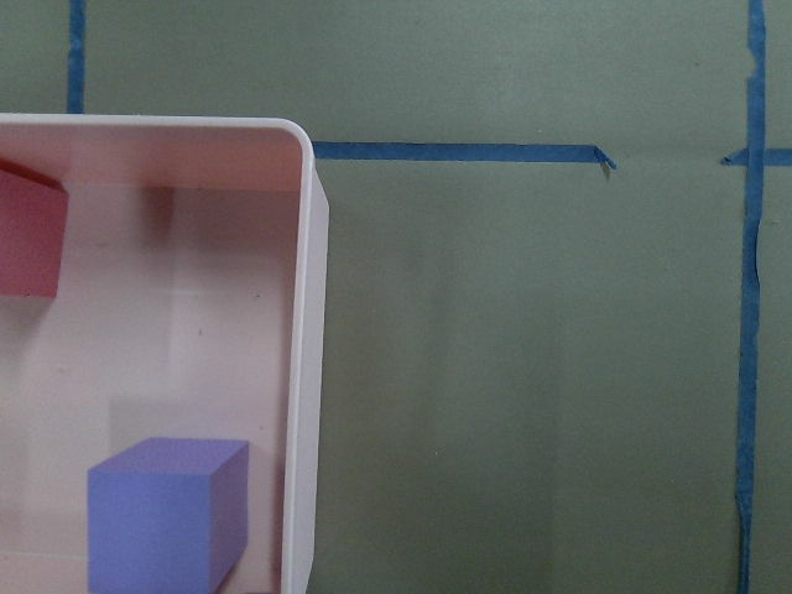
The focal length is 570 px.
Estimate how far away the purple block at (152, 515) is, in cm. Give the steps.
Actual span ≈ 8.4 cm
Endpoints: (88, 515), (248, 515)
Span in pixels = 248 - 88 = 160 px
Distance = focal length · actual span / span in pixels = 570 · 8.4 / 160 = 29.9 cm
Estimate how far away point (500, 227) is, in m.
0.33
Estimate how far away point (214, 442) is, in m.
0.33
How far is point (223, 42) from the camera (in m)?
0.34
